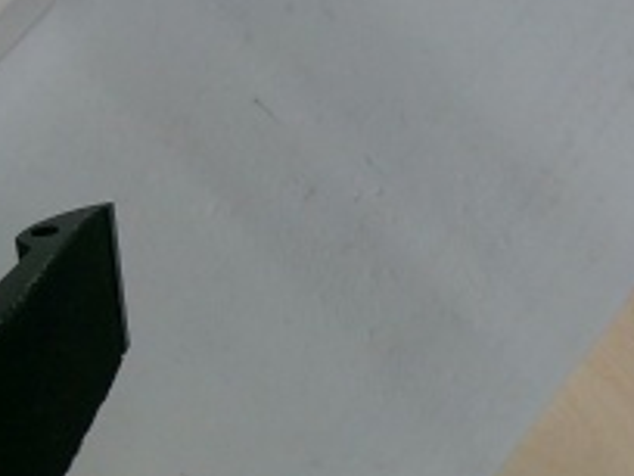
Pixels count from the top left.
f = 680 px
Input: What's the range from the camera to the spot at (x=247, y=38) in cm?
Output: 28.0
Input: I'd like the distance from the camera to the spot at (x=178, y=178). (in cm)
Output: 27.7
Input: Is the spot at (x=215, y=381) out past 60 centimeters from the camera?
Output: Nope
Input: What is the distance between the spot at (x=458, y=393) and the spot at (x=620, y=42), measured point to point in cm?
Output: 17.8
Input: Estimate the distance from the camera to the spot at (x=299, y=225). (in cm)
Output: 28.6
Input: Estimate the distance that separates the spot at (x=247, y=38) and the spot at (x=178, y=178). (in cm)
Output: 6.6
Input: Tell me how far into the scene the spot at (x=620, y=42) sits, measured from the camera. (in cm)
Output: 30.9
Input: How far away does the spot at (x=430, y=474) sit from the point where this was shot in cm?
Output: 29.7
